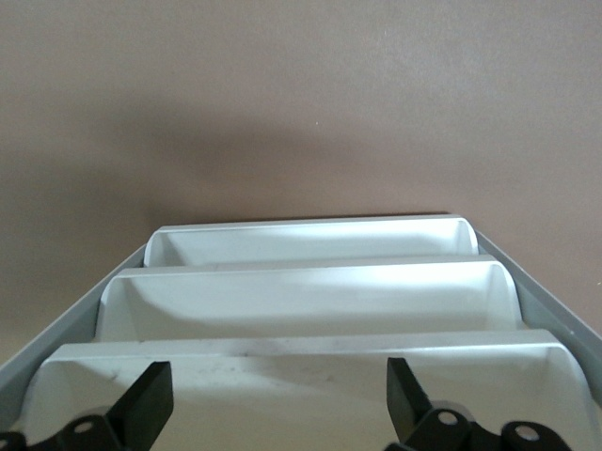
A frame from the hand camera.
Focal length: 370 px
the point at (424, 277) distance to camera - 228 mm.
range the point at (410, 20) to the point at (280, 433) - 273 mm.
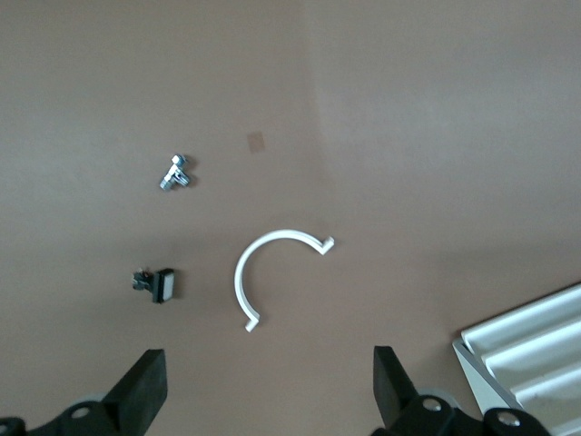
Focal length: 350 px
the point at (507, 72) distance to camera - 523 mm.
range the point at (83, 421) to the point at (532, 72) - 658 mm.
